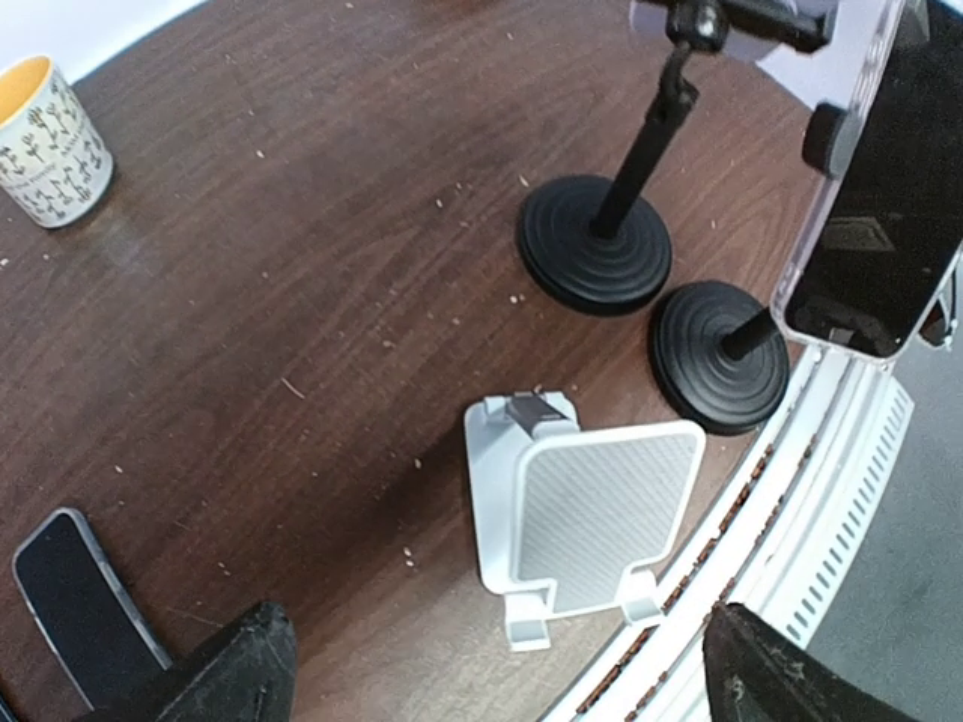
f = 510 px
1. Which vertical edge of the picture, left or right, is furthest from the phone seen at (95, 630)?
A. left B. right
B. right
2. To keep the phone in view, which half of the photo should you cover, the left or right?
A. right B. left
A. right
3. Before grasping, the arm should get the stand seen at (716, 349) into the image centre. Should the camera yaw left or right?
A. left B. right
B. right
